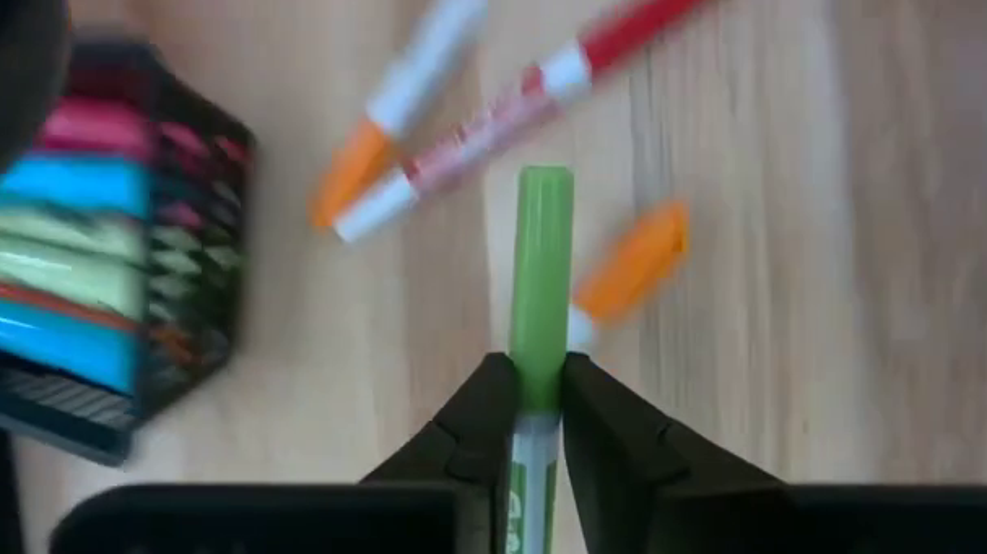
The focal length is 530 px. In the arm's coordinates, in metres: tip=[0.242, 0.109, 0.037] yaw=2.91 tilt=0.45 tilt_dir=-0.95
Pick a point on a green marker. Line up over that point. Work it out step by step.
Green marker: at (537, 325)
Going straight down, the gripper lands at: (539, 380)
Error right in the image ≈ 0.002 m
Error up in the image ≈ 0.014 m
Image right, in the arm's axes = (cos(yaw), sin(yaw)) = (cos(2.91), sin(2.91)) = (-0.973, 0.230)
Image up, in the arm's axes = (-sin(yaw), cos(yaw)) = (-0.230, -0.973)
Move = error right · image right + error up · image up = 0.002 · (-0.973, 0.230) + 0.014 · (-0.230, -0.973) = (-0.005, -0.013) m
Goal = tip + move = (0.242, 0.109) + (-0.005, -0.013) = (0.237, 0.096) m
Distance to move = √((-0.005)² + (-0.013)²) = 0.014 m
Lined up to begin with (within 0.02 m)? 0.014 < 0.02, so yes
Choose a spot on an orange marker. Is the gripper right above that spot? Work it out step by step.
Orange marker: at (647, 252)
Going straight down, the gripper lands at: (539, 380)
Error right in the image ≈ 0.018 m
Error up in the image ≈ 0.027 m
Image right, in the arm's axes = (cos(yaw), sin(yaw)) = (cos(2.91), sin(2.91)) = (-0.973, 0.230)
Image up, in the arm's axes = (-sin(yaw), cos(yaw)) = (-0.230, -0.973)
Move = error right · image right + error up · image up = 0.018 · (-0.973, 0.230) + 0.027 · (-0.230, -0.973) = (-0.024, -0.022) m
Goal = tip + move = (0.242, 0.109) + (-0.024, -0.022) = (0.218, 0.087) m
Distance to move = √((-0.024)² + (-0.022)²) = 0.033 m
Lined up (within 0.02 m)? 0.033 ≥ 0.02, so no
